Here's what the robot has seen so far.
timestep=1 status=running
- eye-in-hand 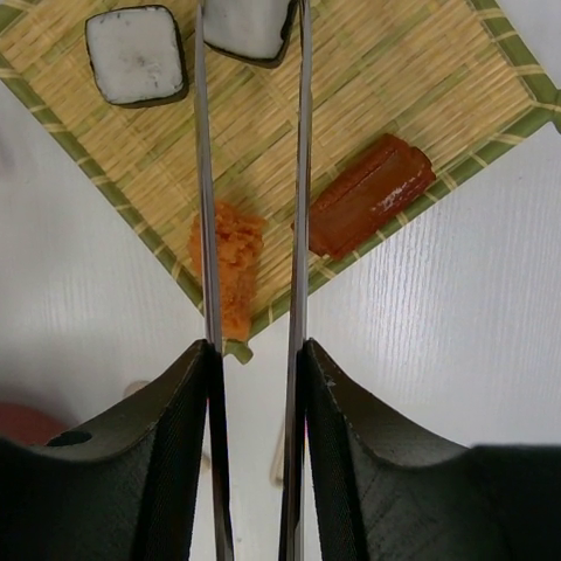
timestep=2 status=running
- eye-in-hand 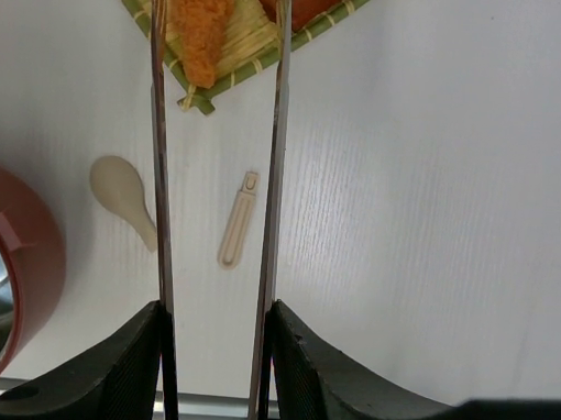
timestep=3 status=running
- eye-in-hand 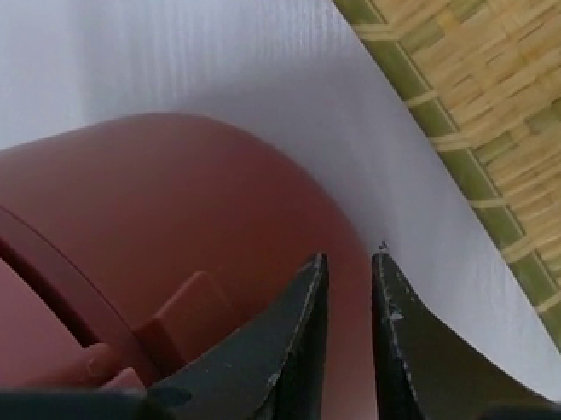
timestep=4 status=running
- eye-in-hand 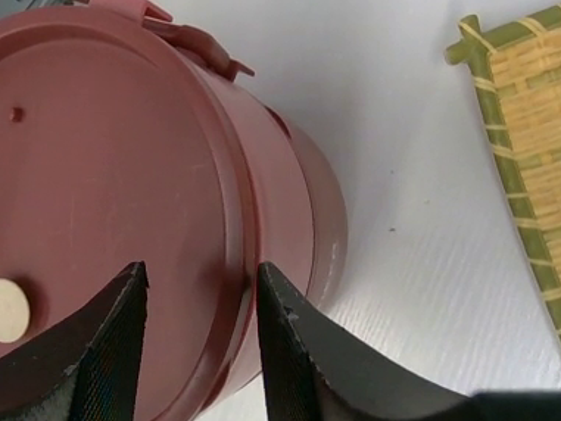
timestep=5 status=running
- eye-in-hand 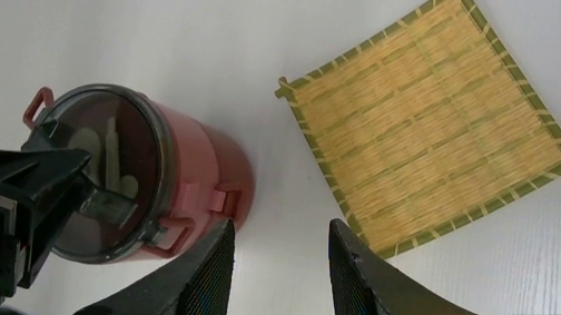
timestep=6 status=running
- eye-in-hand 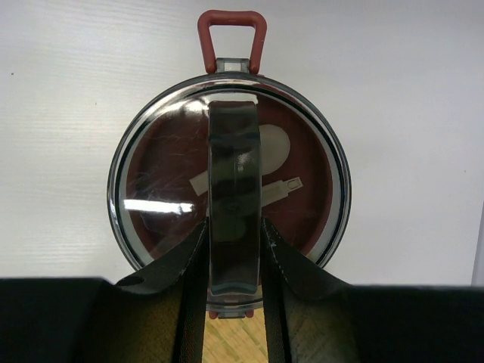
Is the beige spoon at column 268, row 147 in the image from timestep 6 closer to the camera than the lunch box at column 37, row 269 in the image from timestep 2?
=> yes
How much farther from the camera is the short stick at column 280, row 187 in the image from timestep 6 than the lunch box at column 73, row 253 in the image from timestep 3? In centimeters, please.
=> 6.4cm
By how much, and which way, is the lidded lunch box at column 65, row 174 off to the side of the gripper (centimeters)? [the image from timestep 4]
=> left 4.3cm
